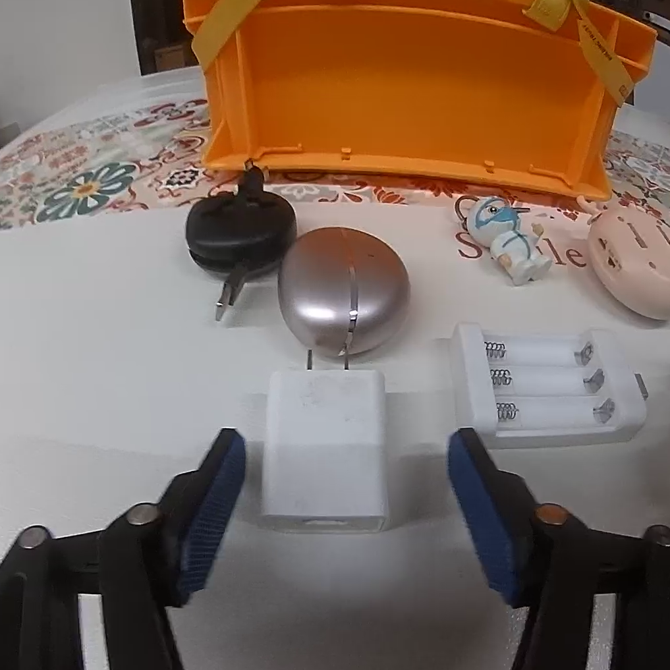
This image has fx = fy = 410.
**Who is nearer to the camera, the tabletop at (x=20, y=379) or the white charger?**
The white charger.

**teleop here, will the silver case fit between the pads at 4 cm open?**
No.

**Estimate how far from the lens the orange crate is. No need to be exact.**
20 cm.

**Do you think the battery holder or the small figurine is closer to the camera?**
The battery holder.

